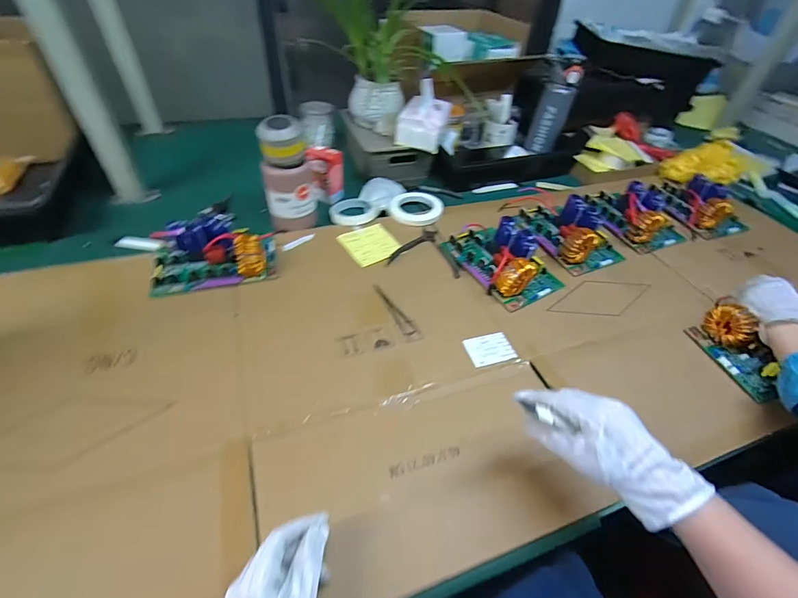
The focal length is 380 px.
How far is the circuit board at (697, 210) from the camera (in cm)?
86.8
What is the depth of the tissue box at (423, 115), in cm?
85.4
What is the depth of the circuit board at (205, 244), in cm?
64.7
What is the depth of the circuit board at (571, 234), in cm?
76.2
